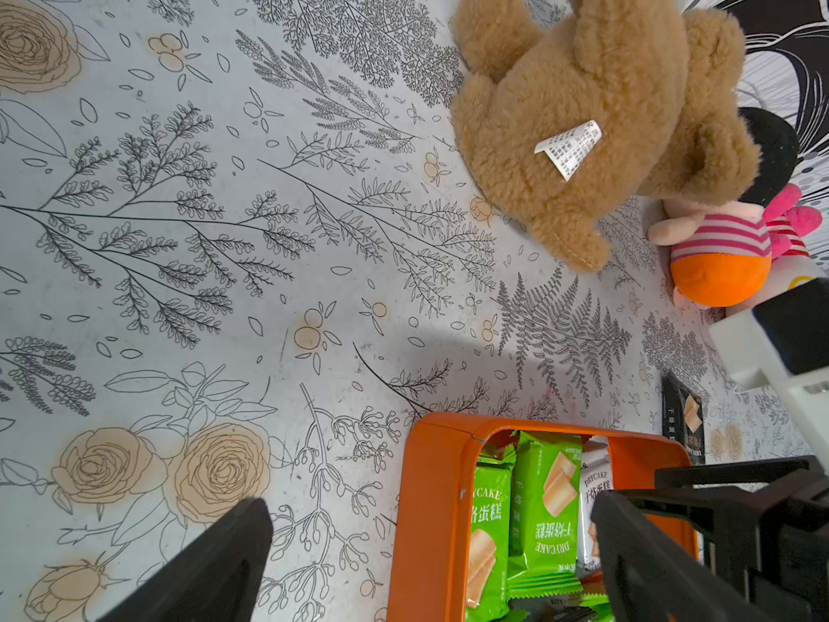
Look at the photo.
Prompt: Moving the brown teddy bear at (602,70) and the black packet at (679,398) only sideways so that one eclipses the other as seen from the camera, which gets eclipsed, the brown teddy bear or the black packet at (679,398)?
Response: The black packet.

Prompt: A robot must accept the correct claim about distance to the camera. Which does it accept: the black packet at (679,398) is nearer or the brown teddy bear is nearer?
Response: The brown teddy bear is nearer.

Prompt: Sliding the brown teddy bear straight sideways out of the frame, which way is the longer trip, left or right?
Response: Left.

Prompt: Which half, bottom or top, does the black packet at (679,398) occupy after the frame is given a three-quarter turn clockwise?
Response: Top.

